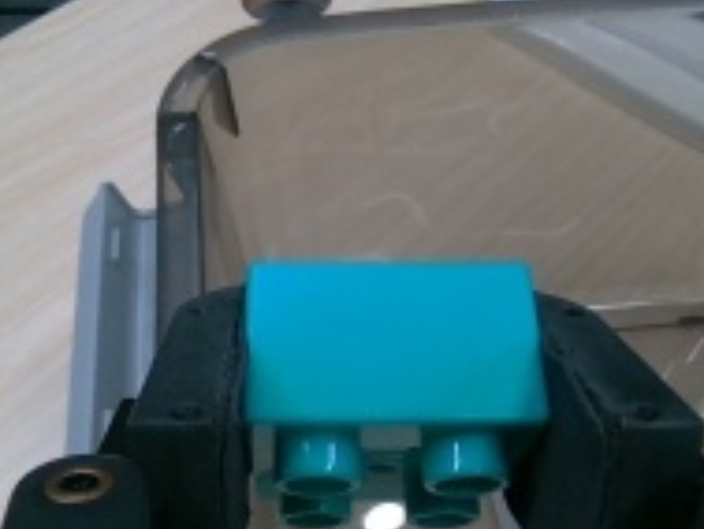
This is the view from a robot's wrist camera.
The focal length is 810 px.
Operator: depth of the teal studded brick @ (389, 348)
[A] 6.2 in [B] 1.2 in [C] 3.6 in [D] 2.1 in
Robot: C
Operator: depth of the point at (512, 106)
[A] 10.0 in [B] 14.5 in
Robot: A
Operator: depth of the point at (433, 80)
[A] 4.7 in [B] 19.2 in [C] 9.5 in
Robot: C
